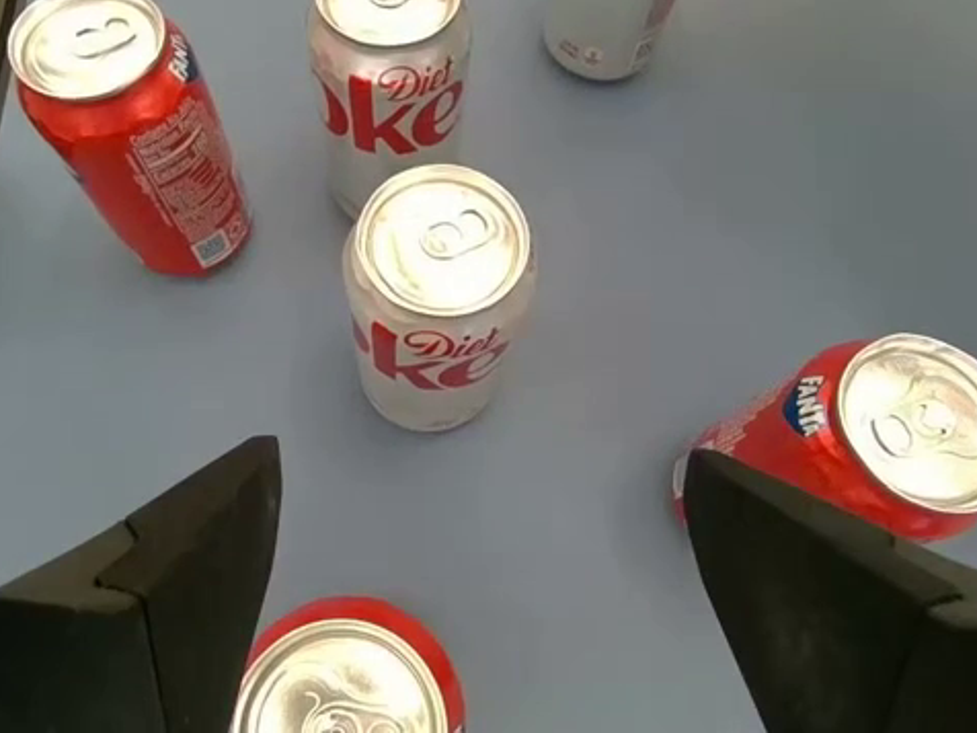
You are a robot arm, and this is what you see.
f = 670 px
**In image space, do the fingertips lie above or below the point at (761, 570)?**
The fingertips appear above the point at (761, 570) in the shot.

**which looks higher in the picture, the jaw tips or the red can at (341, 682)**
In the picture, the jaw tips appear higher than the red can at (341, 682).

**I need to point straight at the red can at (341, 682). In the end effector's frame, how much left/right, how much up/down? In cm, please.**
Move 3.3 cm to the left and 7.6 cm down.

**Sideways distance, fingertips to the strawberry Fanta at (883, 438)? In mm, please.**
That's 120 mm to the right.

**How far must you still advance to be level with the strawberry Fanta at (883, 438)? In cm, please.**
Estimated 7.5 cm.

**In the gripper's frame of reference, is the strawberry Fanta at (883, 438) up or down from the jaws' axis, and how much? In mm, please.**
It's 30 mm down in the gripper's frame.

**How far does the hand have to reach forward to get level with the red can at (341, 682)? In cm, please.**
About 3.2 cm along the axis.

